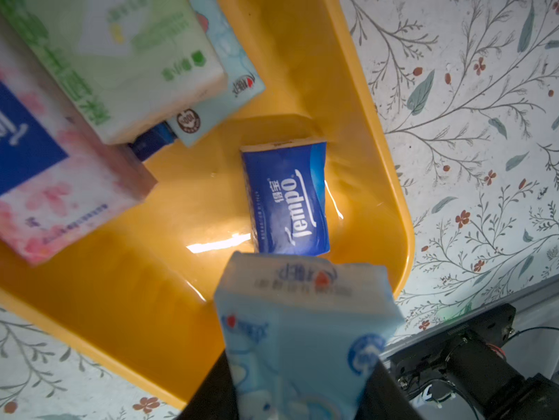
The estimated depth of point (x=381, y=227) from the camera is 150 millimetres.
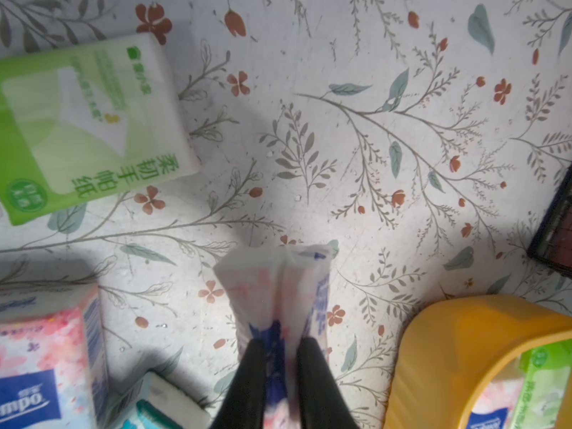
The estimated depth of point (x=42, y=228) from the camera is 115 millimetres.
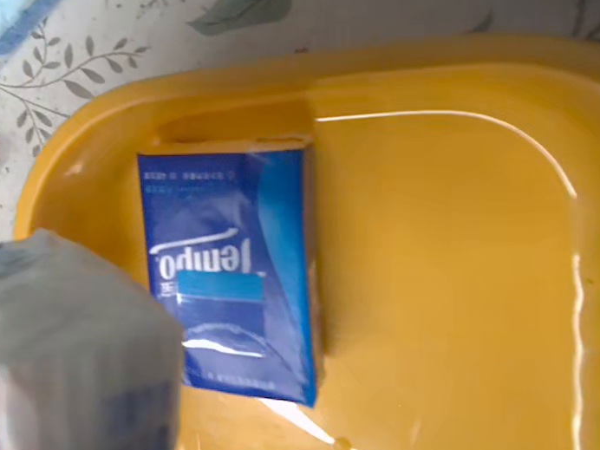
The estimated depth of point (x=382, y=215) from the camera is 207 millimetres.
